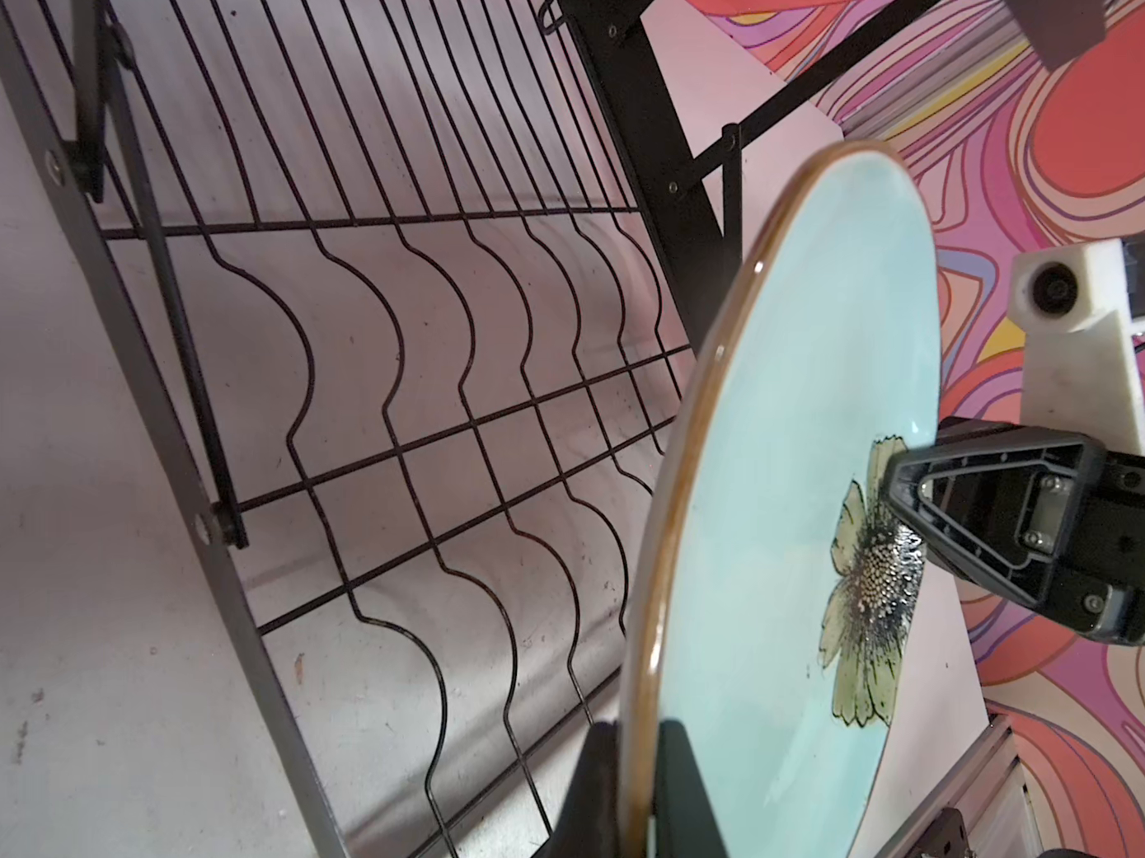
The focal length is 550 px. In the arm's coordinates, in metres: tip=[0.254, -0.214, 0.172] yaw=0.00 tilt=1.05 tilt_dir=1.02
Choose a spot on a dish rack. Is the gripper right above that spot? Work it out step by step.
Dish rack: at (408, 257)
Going straight down, the gripper lands at: (333, 715)
Error right in the picture: about -0.005 m, ignoring height (the point only appears right of the landing spot because of the viewpoint)
Error up in the picture: about 0.176 m
Picture right, in the arm's axes = (cos(yaw), sin(yaw)) = (cos(0.00), sin(0.00)) = (1.000, 0.000)
Picture up, in the arm's axes = (-sin(yaw), cos(yaw)) = (0.000, 1.000)
Move = error right * picture right + error up * picture up = -0.005 * (1.000, 0.000) + 0.176 * (0.000, 1.000) = (-0.005, 0.176) m
Target = tip + move = (0.254, -0.214) + (-0.005, 0.176) = (0.249, -0.038) m
Distance to move = sqrt((-0.005)^2 + 0.176^2) = 0.176 m
Lined up (within 0.02 m)? 0.176 >= 0.02, so no
